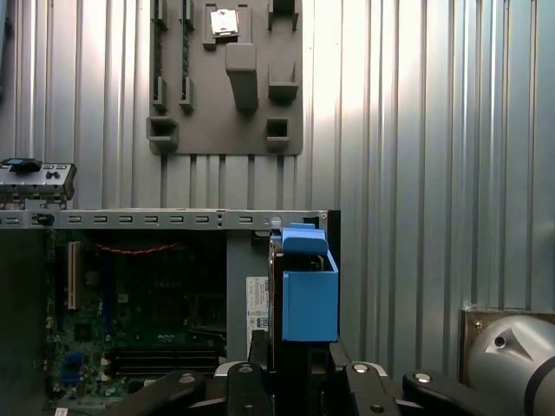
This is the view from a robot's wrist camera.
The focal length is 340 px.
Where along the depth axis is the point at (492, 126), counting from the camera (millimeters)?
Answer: 486 millimeters
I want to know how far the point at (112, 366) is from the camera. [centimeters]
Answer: 44.2 centimeters
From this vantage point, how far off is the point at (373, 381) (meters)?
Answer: 0.101 meters
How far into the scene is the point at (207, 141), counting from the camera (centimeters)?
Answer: 46.5 centimeters
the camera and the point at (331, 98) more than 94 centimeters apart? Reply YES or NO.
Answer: NO
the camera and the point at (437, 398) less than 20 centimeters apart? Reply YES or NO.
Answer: YES
